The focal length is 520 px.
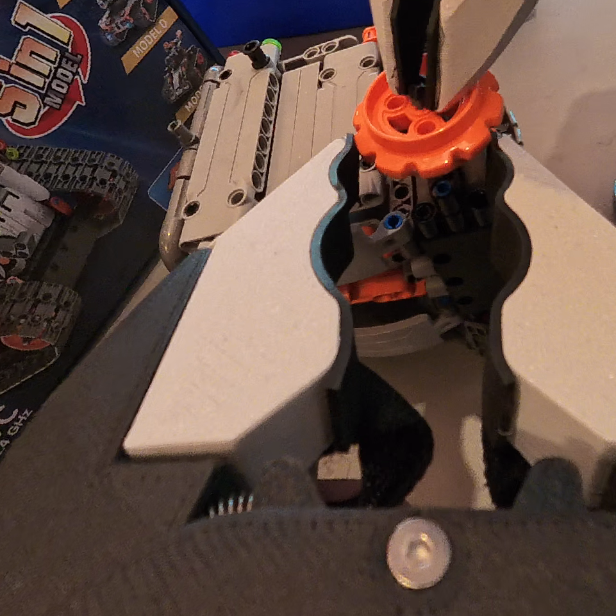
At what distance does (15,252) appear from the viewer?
283 mm

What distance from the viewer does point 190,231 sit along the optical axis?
0.167 meters

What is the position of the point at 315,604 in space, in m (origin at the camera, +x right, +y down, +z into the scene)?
(0.002, 0.025, 0.054)

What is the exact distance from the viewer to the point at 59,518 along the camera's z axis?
0.226 ft

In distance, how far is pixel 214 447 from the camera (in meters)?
0.071

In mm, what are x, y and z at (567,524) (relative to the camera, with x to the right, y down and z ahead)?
(26, 21, 53)

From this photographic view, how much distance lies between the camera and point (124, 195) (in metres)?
0.310

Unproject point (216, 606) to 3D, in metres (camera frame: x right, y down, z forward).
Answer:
(-0.007, 0.025, 0.056)

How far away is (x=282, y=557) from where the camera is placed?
0.057 meters

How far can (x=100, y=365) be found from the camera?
8.3 cm

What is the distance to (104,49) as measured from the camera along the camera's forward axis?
0.897ft

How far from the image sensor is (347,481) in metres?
0.230
